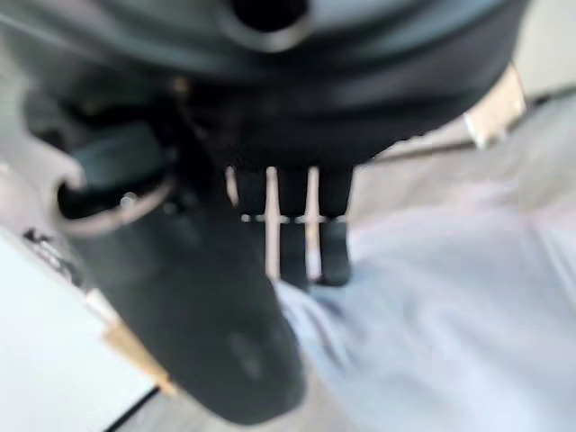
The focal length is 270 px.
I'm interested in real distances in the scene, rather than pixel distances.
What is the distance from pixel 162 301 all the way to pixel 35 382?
1.473 m

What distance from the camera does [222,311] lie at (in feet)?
0.205

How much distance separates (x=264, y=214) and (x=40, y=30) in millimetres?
116

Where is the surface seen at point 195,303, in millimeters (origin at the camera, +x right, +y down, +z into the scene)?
(-20, 17, 60)

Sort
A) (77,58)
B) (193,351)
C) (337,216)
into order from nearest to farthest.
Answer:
(77,58), (193,351), (337,216)

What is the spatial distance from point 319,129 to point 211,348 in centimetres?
5.7

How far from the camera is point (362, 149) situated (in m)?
0.071

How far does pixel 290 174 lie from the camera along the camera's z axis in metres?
0.133

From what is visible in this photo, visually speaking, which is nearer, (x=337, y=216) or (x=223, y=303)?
(x=223, y=303)

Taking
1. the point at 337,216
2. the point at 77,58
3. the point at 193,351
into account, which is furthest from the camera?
the point at 337,216

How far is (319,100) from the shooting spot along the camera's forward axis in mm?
54

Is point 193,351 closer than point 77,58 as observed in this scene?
No

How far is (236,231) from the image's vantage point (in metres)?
0.063

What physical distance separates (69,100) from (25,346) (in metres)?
1.436

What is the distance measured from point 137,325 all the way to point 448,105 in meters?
0.084

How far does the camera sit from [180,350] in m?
0.063

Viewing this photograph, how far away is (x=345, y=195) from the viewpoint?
0.440 ft

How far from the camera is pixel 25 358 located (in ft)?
3.329

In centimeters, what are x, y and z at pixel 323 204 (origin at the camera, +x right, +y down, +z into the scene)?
(1.8, -1.0, 13.6)

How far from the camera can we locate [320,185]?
13.2 cm

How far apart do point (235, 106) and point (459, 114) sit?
0.172 feet

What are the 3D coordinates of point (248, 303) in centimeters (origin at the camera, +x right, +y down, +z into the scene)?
(-0.9, 1.9, 6.6)

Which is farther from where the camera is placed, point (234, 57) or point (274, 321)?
point (274, 321)
